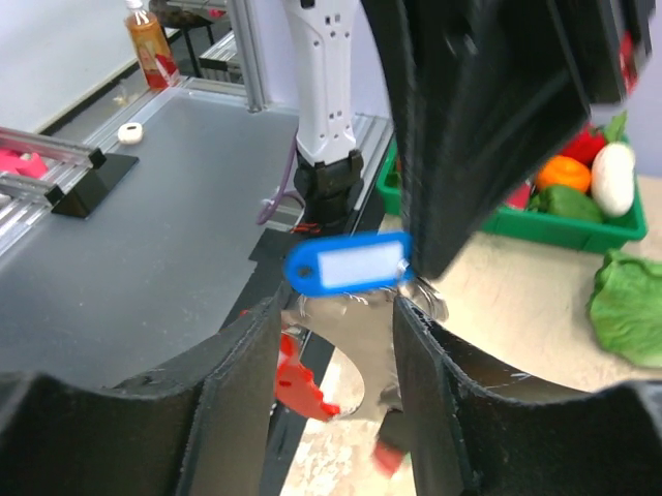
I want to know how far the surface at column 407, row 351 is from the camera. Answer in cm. roughly 12.0 cm
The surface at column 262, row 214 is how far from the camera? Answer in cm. roughly 65.7 cm
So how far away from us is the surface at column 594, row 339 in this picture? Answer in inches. roughly 19.9 in
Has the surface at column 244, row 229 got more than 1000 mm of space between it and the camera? no
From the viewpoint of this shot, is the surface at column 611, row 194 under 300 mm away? no
